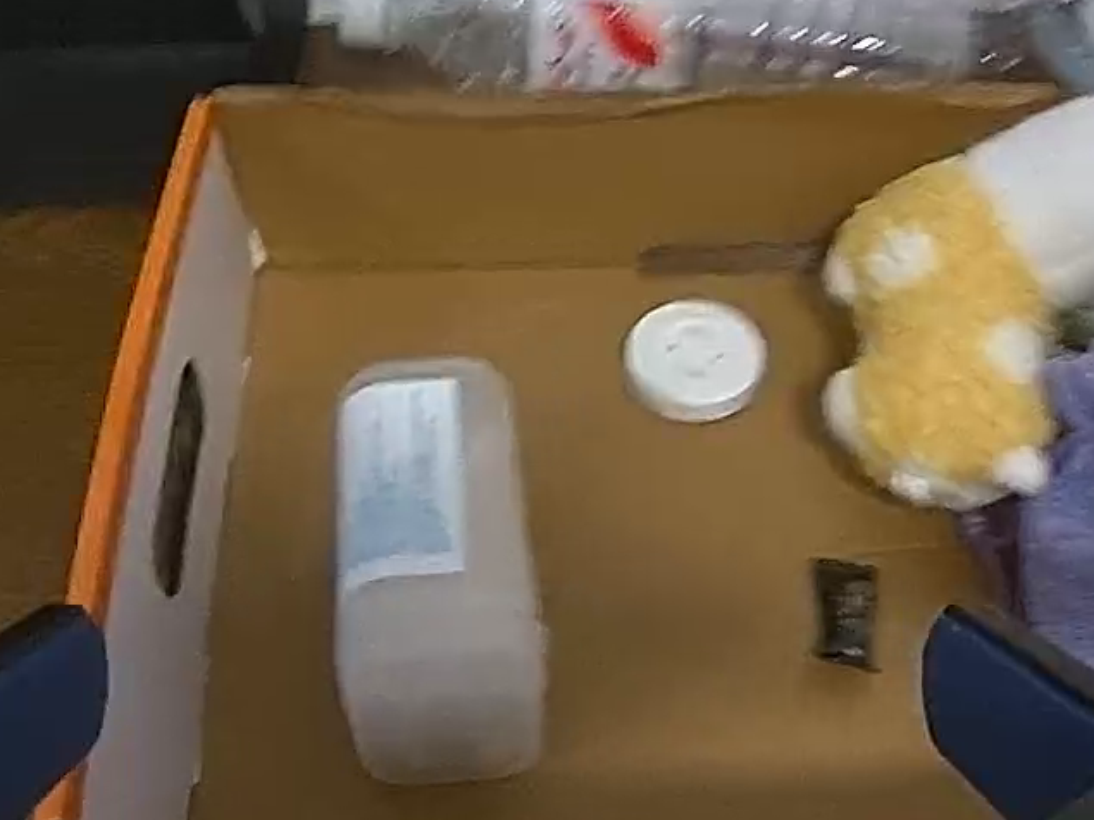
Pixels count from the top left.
Scanning the image from left to right, is the yellow-and-white plush toy passed before the white round lid?
Answer: No.
Reading the image from its top edge downward, does the yellow-and-white plush toy come after the small black sachet @ [845, 610]?
Answer: No.
Suppose you stand behind the camera facing the same way. Which shoulder, left or right, is the orange-rimmed cardboard box @ [136, 386] farther from?
Answer: Right.
If someone looked at this image through the back of the sheet, on which side of the white round lid would they see the yellow-and-white plush toy, right or left?
Answer: Left.
If a banner gradually covered the image from the top down, which of the small black sachet @ [845, 610] or the yellow-and-white plush toy would be hidden first?
Answer: The yellow-and-white plush toy.
